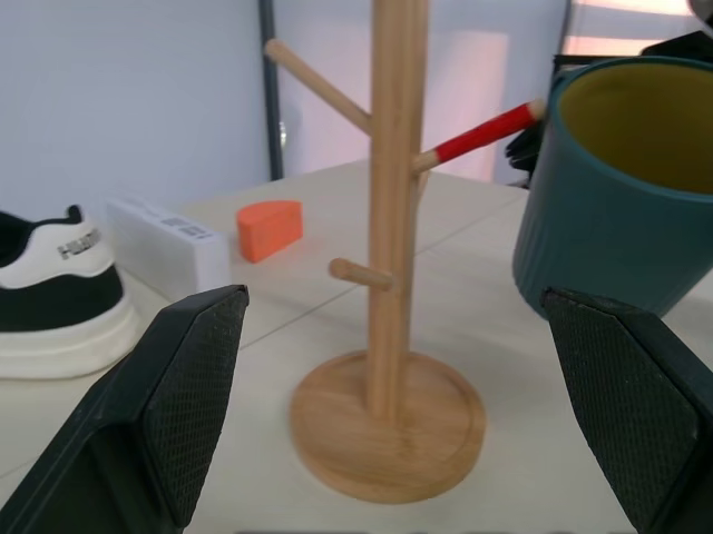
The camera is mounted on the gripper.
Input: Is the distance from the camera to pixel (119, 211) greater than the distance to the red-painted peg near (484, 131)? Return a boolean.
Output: true
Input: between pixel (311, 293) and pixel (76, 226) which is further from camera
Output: pixel (311, 293)
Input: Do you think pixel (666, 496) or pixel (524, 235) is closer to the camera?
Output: pixel (666, 496)
